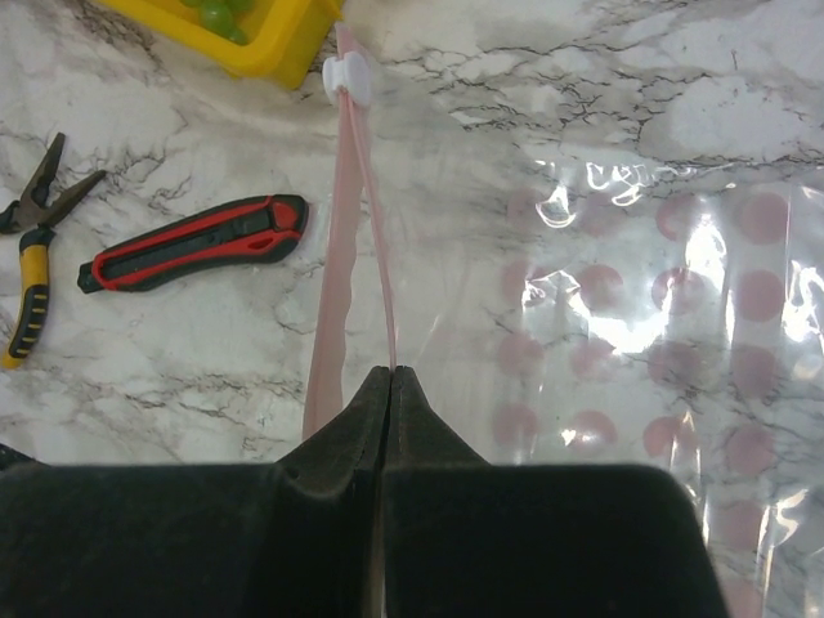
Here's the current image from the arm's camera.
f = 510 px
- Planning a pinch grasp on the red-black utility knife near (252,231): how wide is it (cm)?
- 3.3 centimetres
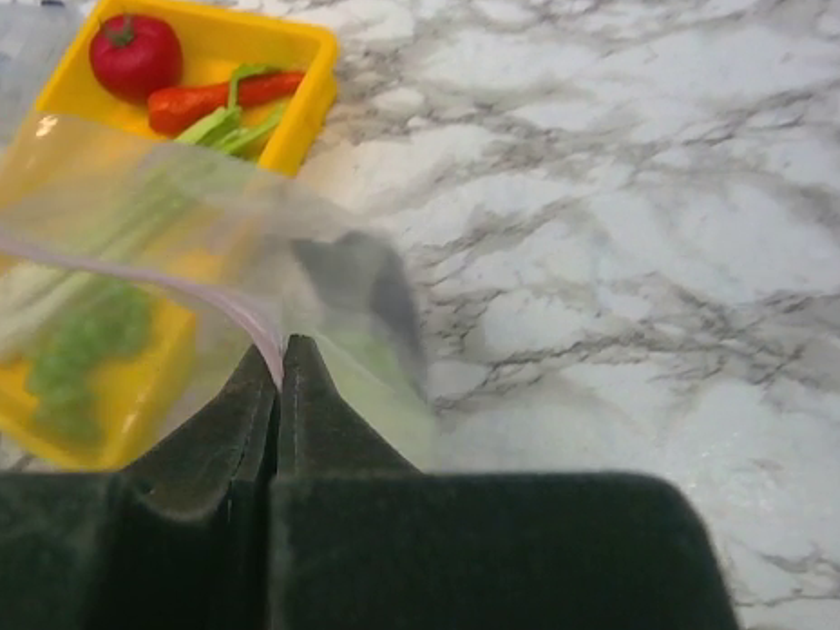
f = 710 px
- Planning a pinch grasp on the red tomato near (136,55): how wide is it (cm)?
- 7.6 centimetres
